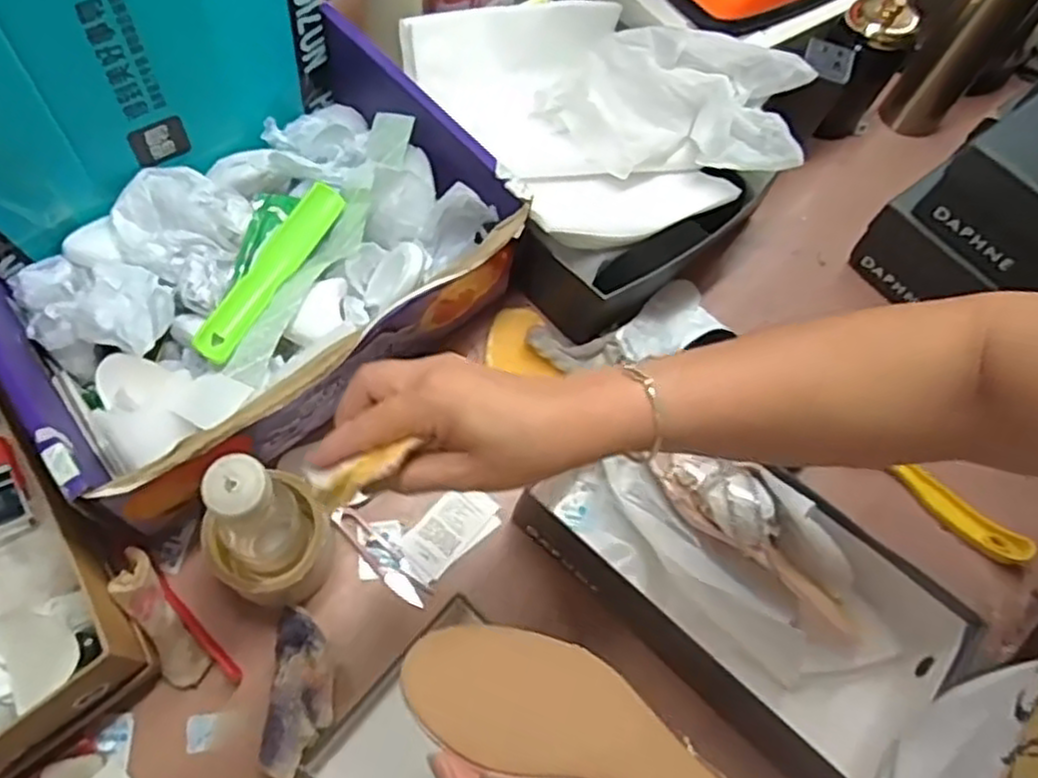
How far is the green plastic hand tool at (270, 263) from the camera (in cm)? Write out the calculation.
Edge pixels: (334, 188), (201, 358)
Physical size across the view ≈ 18.5 cm
Size in pixels = sqrt((334 - 201)^2 + (358 - 188)^2) = 216 px
Focal length ≈ 760 px
Depth = focal length * physical size / size in pixels = 760 * 18.5 / 216 = 65.1 cm
